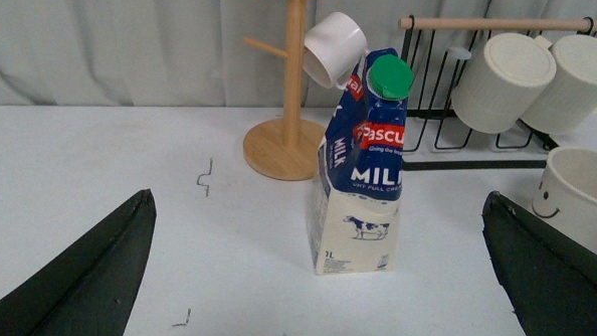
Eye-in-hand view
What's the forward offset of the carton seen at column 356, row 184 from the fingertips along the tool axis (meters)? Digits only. 0.157
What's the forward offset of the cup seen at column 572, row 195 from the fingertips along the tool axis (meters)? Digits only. 0.193
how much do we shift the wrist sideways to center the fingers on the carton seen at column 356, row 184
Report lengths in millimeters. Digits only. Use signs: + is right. 52
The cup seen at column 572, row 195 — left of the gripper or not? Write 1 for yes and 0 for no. 0
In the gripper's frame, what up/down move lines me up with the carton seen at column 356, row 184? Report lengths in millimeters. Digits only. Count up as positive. -131
